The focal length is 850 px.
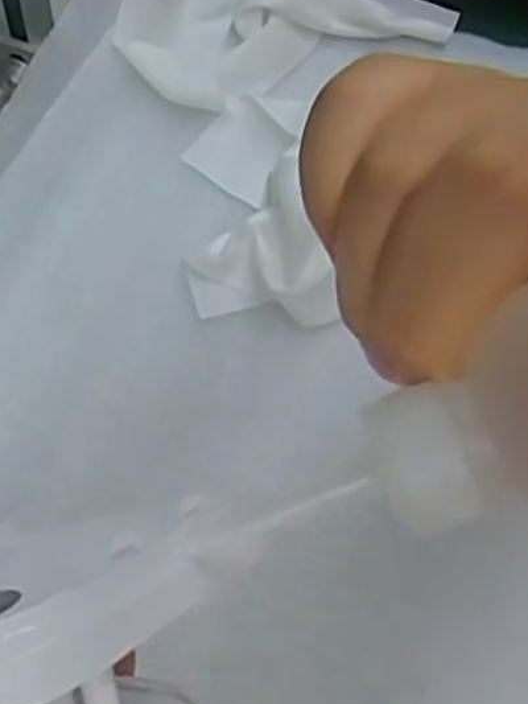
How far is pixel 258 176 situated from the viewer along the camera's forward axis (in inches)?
13.81

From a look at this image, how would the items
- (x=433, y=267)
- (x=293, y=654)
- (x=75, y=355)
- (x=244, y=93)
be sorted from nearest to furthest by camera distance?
(x=433, y=267) < (x=293, y=654) < (x=75, y=355) < (x=244, y=93)

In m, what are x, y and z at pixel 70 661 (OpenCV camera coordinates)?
(-0.025, 0.038, 0.113)

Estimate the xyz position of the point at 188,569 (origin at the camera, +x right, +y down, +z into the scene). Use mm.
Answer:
(-12, 32, 134)

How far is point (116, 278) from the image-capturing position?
33.1 cm

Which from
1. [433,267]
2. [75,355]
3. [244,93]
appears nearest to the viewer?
[433,267]

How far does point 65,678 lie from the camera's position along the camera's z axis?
0.112m

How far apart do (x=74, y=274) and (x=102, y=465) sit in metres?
0.073

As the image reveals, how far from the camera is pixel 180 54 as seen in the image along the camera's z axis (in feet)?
1.186

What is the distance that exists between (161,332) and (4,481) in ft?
0.254

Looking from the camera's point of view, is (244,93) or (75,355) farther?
(244,93)

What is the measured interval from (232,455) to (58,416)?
65mm

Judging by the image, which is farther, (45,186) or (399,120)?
(45,186)

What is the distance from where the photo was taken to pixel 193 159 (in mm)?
356

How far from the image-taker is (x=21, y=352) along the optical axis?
0.315 m

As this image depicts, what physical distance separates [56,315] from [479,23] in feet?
0.867

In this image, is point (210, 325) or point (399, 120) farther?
point (210, 325)

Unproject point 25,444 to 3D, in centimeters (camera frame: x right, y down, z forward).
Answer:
(-8.5, 3.2, 30.7)

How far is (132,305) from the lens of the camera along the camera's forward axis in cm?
33.0

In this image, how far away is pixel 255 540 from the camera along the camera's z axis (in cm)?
30.3

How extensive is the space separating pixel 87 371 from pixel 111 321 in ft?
0.070

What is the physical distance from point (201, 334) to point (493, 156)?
0.219m

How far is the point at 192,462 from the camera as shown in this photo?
0.315m
